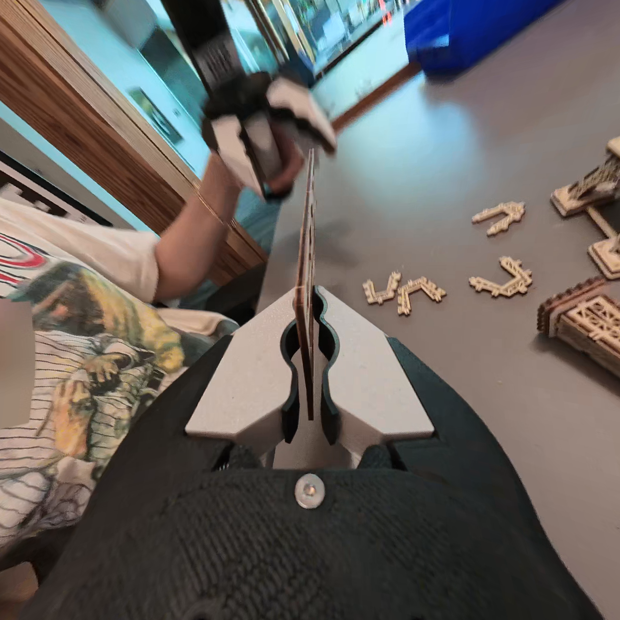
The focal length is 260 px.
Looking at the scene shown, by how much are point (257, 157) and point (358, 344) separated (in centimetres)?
26.3

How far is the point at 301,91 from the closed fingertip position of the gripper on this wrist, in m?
0.190

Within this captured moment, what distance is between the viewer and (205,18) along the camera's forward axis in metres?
0.216

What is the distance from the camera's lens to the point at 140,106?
3.636m

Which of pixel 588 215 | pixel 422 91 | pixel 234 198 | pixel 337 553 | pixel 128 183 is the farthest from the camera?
pixel 128 183

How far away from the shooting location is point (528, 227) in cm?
18.4

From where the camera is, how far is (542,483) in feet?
0.353

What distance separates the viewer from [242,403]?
70 mm

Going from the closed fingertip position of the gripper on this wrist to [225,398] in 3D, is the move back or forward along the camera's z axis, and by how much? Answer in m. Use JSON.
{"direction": "back", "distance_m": 0.081}

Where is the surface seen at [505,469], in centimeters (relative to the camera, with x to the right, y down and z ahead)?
(4.3, 3.5, 5.7)

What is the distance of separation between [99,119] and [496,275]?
3.007ft

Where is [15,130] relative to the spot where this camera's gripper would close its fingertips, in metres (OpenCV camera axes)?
(-2.497, -1.512, 2.056)

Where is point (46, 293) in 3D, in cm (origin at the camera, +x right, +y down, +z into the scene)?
(-25.8, -1.6, 25.5)

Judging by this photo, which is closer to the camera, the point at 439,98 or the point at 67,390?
the point at 67,390

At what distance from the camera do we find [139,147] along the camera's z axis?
71.2cm

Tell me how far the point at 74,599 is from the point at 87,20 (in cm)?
577.5

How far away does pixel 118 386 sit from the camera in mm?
260

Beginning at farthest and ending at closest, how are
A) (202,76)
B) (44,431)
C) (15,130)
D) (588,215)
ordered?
(15,130) > (202,76) > (44,431) > (588,215)

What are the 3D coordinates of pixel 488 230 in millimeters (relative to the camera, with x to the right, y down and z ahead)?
(139, -62, 203)

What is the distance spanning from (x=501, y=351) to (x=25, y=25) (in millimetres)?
1053

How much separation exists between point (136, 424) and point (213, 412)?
0.062 ft

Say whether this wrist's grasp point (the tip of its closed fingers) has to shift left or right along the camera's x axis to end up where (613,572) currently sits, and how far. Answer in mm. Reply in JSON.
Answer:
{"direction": "right", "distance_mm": 101}

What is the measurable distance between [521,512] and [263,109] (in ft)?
1.057

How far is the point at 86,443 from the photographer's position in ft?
0.735

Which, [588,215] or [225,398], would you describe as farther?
[588,215]

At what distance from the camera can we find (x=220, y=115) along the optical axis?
0.248m

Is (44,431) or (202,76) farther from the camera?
(202,76)
